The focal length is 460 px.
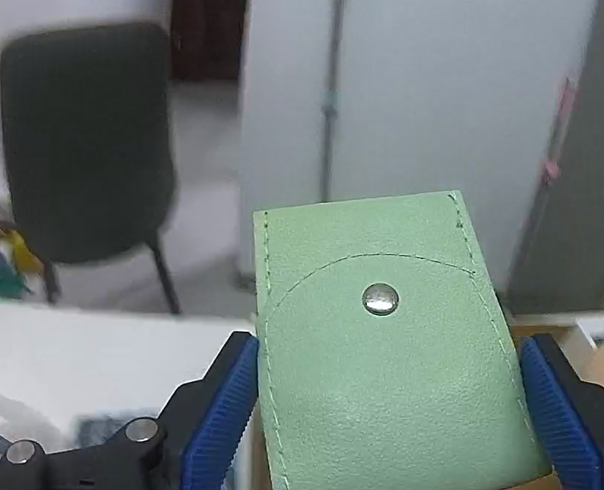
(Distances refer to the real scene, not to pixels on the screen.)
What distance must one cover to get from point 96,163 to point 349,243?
84.9cm

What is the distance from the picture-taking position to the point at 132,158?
0.892 metres

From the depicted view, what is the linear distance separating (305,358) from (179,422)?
4.0 centimetres

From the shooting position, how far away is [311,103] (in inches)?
47.49

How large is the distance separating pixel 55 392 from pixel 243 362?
249mm

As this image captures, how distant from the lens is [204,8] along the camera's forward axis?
3.400 m

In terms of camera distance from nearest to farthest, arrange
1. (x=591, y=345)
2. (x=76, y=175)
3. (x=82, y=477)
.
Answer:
(x=82, y=477), (x=591, y=345), (x=76, y=175)

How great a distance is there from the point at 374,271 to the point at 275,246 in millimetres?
31

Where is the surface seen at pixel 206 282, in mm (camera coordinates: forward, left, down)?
(1597, 343, 133)

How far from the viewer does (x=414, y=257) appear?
0.434ft

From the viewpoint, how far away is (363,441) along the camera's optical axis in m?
0.103

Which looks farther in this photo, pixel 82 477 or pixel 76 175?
pixel 76 175

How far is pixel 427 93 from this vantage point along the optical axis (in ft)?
3.809

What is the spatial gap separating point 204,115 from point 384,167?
7.188ft

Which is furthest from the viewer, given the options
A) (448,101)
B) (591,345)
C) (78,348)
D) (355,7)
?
(448,101)

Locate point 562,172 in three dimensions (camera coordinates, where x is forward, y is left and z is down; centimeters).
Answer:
(117.9, -76.4, -21.2)

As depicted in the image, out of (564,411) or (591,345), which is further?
(591,345)

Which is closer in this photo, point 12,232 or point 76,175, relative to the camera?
point 76,175

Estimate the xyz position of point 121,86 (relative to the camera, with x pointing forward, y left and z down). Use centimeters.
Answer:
(77.1, 34.8, -28.5)

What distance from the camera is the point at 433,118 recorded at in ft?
3.929

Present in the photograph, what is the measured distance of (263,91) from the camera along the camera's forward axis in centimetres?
119.9

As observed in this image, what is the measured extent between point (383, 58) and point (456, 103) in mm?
243

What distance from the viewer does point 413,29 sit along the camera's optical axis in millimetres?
1074
